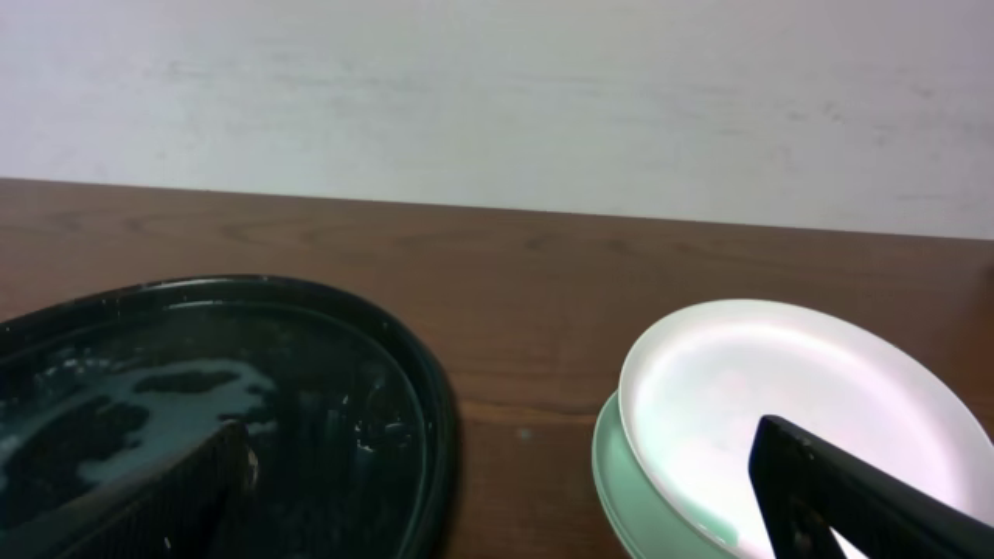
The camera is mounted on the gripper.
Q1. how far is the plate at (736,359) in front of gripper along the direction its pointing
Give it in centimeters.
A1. 20.1

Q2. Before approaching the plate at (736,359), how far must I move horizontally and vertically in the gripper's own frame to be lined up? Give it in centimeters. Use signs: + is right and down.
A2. +15.6, +11.1

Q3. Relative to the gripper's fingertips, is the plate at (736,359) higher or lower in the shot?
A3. higher

